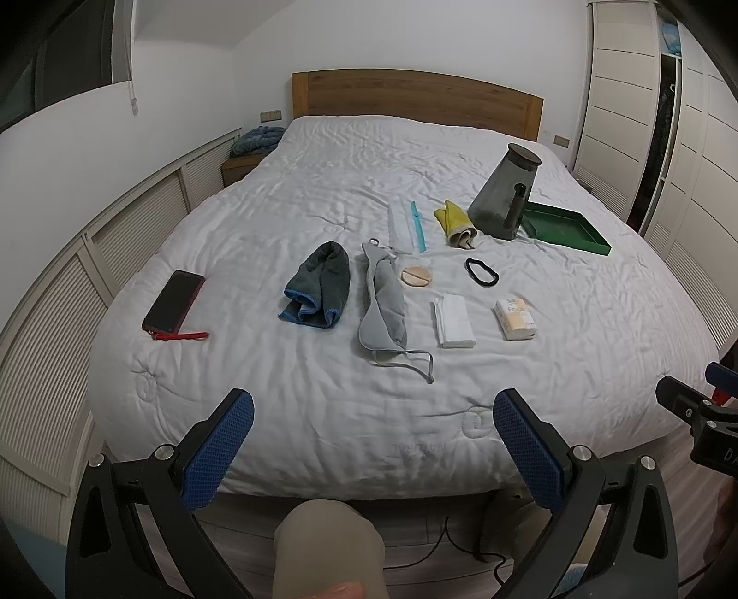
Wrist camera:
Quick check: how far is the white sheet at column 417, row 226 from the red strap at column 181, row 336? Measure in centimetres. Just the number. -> 54.3
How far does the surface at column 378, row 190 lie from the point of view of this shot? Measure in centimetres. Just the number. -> 79.3
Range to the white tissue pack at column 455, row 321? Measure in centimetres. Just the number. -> 43.6
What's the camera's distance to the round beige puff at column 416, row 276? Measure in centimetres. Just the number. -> 51.1
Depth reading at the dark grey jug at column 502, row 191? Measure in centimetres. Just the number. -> 57.6
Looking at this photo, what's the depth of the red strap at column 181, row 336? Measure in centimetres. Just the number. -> 39.1
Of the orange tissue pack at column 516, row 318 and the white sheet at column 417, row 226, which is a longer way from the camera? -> white sheet
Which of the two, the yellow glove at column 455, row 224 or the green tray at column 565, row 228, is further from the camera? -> green tray
